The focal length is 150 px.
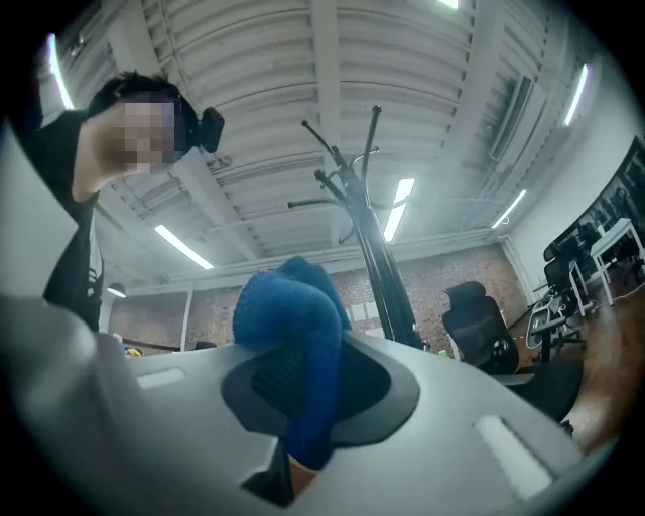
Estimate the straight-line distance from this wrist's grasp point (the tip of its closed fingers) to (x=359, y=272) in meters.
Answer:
3.12

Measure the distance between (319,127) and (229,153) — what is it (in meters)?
1.11

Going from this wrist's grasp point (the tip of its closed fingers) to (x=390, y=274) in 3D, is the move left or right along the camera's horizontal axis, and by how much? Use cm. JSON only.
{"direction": "right", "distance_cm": 11.3}

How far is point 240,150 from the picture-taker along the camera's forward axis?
4.724ft

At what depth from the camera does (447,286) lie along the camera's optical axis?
279.5 centimetres

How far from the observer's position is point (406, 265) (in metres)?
3.14

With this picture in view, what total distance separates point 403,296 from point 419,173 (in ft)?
8.46

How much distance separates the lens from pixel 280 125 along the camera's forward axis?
130.5 centimetres

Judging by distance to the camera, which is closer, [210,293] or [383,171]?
[383,171]

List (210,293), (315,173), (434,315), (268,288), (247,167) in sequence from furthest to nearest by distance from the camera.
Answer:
1. (210,293)
2. (434,315)
3. (247,167)
4. (315,173)
5. (268,288)

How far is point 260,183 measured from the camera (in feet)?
6.16

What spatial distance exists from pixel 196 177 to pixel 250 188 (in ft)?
2.43

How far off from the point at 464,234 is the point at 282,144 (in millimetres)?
4139

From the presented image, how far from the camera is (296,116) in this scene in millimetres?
1248

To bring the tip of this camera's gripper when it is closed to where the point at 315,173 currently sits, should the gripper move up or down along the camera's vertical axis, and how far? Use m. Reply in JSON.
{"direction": "up", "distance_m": 0.204}

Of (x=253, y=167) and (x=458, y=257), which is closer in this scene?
(x=253, y=167)

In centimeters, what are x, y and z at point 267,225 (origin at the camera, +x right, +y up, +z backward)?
(-104.6, 52.0, -257.8)

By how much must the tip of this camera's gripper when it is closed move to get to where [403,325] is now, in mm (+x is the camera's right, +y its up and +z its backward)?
(121, -51, -91)

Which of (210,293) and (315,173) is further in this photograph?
(210,293)

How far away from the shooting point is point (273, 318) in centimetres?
7.1

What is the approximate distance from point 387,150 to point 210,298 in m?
4.43

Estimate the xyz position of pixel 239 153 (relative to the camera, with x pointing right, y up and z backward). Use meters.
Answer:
(-1.035, 1.201, -1.467)

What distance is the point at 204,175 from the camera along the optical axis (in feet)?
4.70

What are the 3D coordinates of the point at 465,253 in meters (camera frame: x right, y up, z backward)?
(3.641, 0.023, -3.161)

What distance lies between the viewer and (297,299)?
0.08m

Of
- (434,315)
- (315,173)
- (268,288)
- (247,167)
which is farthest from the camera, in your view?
(434,315)

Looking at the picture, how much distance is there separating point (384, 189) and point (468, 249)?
10.492ft
